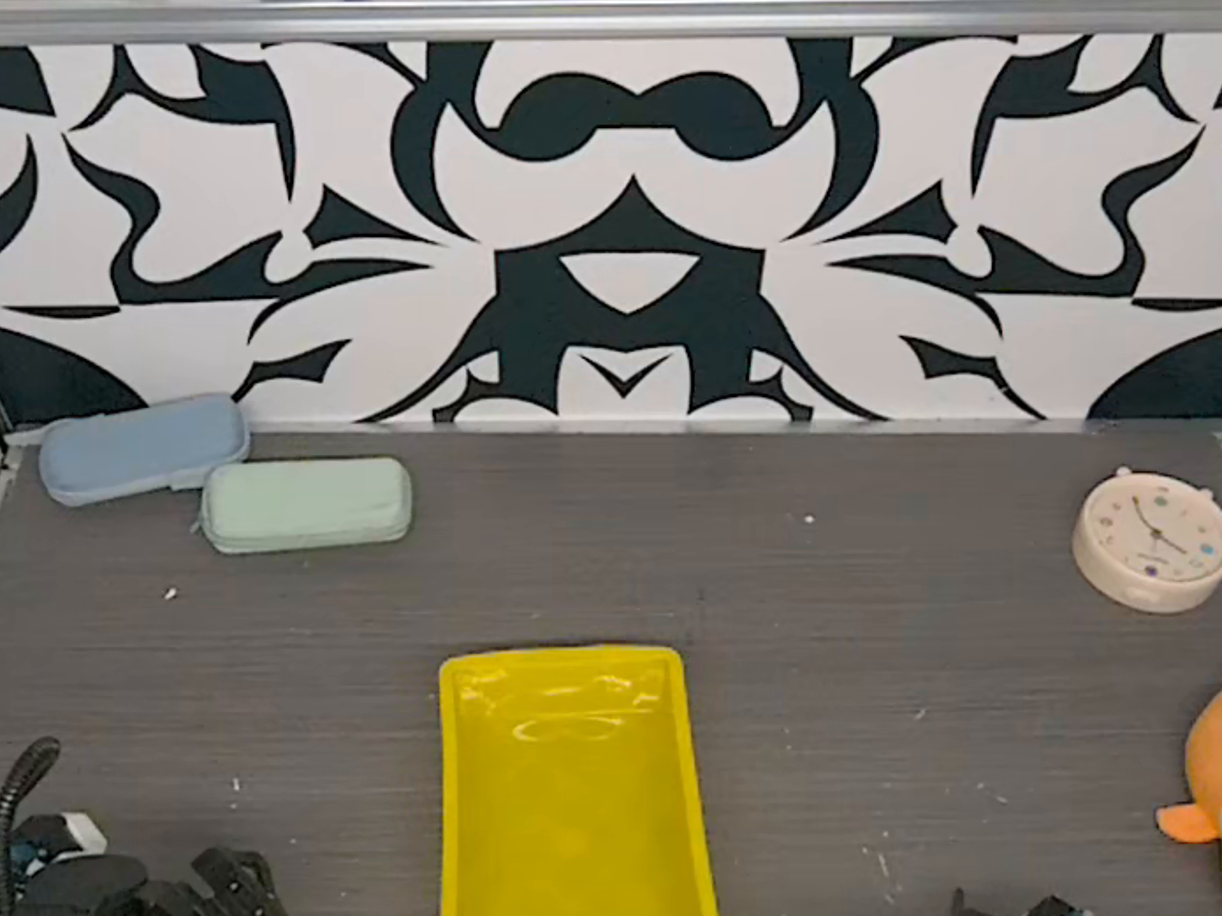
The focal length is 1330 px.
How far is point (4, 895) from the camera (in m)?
0.623
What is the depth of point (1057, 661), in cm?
105.4
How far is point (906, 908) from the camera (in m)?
0.937
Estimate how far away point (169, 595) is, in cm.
111.4
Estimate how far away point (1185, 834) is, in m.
0.970
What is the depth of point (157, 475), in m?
1.166
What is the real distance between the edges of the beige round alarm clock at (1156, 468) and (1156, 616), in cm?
14.0
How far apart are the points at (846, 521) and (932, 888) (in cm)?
34.7
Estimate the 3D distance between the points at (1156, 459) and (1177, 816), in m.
0.385
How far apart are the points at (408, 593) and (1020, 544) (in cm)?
52.7
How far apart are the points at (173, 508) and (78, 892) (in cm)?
57.6
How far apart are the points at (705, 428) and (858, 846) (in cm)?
46.3
